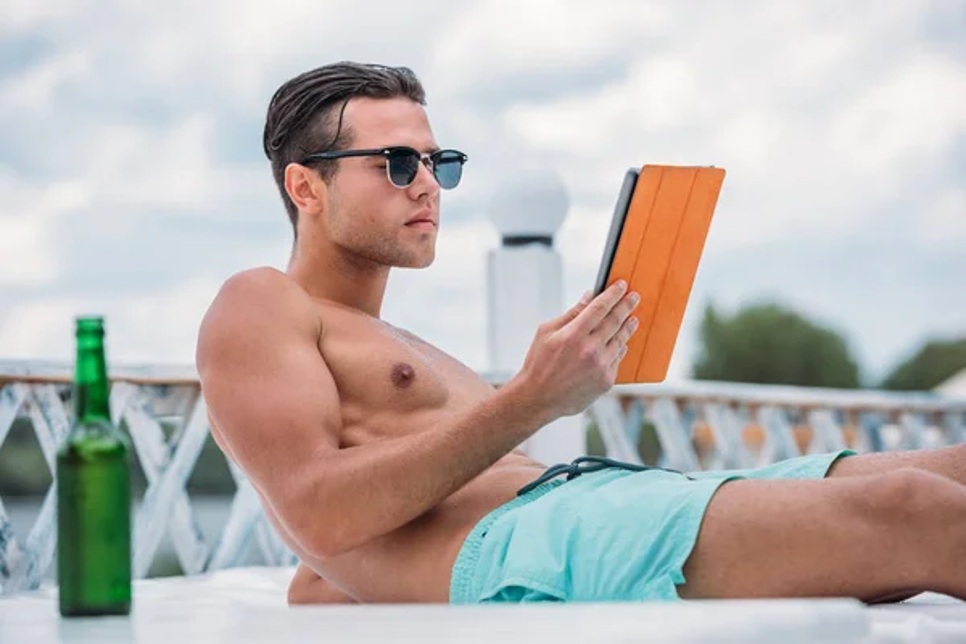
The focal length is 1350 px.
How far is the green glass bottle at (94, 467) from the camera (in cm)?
137.3
